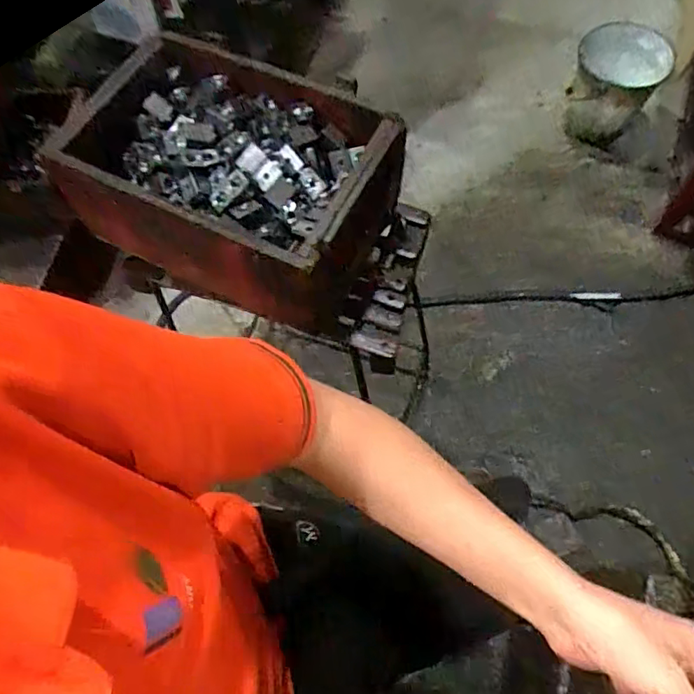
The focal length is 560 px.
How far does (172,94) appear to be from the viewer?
0.701 m

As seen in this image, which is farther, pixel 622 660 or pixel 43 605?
pixel 622 660

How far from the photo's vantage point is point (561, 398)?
4.541ft

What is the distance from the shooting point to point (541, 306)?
1.491 meters

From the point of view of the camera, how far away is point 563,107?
5.568ft

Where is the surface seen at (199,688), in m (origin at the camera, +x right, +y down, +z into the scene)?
(-0.073, 0.170, 0.279)

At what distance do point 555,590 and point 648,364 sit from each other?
1.246 metres

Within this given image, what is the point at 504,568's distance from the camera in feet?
1.197

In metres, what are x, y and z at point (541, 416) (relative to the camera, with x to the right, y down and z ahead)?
(0.474, 0.169, 1.364)

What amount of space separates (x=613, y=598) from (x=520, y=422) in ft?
3.386

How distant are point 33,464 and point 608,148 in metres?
1.856

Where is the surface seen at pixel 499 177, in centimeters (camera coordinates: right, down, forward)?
(44.4, -49.3, 162.9)

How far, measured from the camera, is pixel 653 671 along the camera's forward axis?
0.337 meters

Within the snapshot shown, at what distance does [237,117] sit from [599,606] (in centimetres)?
61.5

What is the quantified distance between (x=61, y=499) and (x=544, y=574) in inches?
11.44

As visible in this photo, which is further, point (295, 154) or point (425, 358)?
point (425, 358)

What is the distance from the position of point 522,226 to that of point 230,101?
112.9 centimetres

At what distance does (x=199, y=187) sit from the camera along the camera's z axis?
64.0cm

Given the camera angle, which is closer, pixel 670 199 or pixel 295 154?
pixel 295 154

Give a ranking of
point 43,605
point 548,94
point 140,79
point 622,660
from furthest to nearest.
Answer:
point 548,94 > point 140,79 > point 622,660 > point 43,605

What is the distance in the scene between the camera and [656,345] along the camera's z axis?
1422 mm

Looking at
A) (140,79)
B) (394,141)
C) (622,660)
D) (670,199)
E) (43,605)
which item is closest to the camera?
(43,605)

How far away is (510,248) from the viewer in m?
1.609
